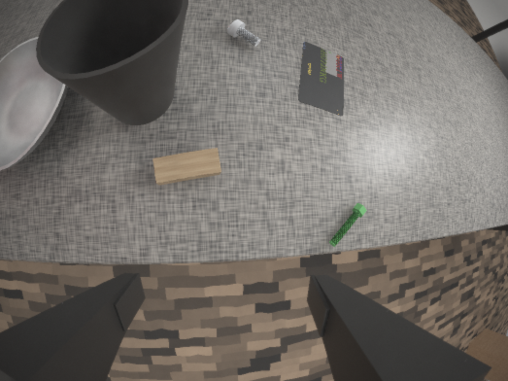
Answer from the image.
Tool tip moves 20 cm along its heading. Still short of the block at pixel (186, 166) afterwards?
no
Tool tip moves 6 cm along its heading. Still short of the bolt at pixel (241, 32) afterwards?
yes
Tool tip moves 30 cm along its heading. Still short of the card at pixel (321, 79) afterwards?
no
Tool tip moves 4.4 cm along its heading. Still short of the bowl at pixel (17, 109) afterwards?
yes
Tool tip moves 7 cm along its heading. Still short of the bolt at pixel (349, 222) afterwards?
yes
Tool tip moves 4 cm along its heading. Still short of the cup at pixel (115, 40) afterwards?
yes
